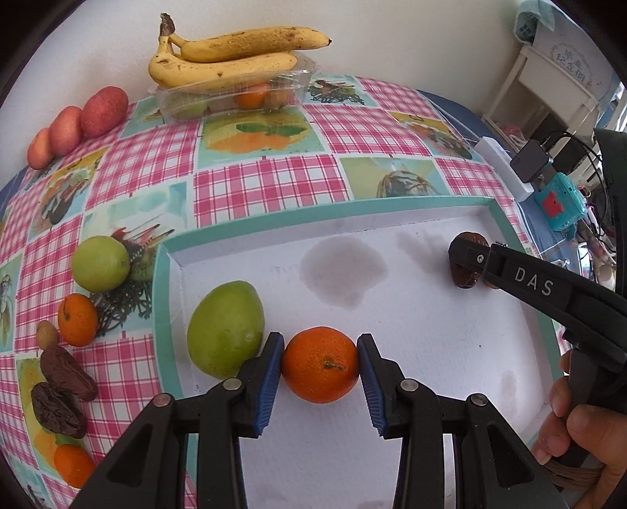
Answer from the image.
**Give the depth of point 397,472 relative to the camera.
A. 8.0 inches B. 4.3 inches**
B

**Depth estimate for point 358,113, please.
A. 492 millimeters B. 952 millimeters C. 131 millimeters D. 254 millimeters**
D

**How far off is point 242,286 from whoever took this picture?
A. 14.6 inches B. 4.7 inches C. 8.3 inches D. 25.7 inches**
B

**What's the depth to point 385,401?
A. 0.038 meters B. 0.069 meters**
B

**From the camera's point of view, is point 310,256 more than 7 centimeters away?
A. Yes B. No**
A

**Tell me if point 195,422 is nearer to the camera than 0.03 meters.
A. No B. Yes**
A

